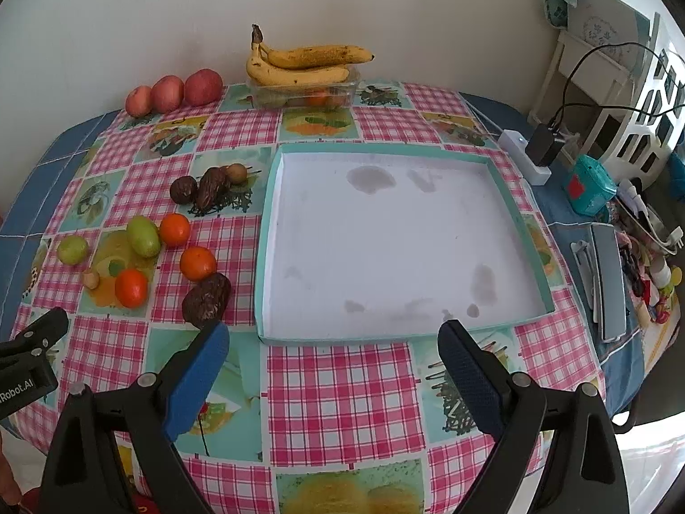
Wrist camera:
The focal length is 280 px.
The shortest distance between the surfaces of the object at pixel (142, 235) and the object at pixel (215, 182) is 5.4 cm.
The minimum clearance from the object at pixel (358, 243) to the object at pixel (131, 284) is 11.7 cm.
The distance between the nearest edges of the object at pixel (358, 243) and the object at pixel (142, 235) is 11.6 cm.
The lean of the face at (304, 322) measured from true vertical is 89 deg.
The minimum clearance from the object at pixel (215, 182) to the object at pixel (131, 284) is 9.7 cm.
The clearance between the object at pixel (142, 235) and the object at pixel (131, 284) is 2.5 cm.
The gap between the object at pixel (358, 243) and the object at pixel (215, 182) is 5.6 cm.
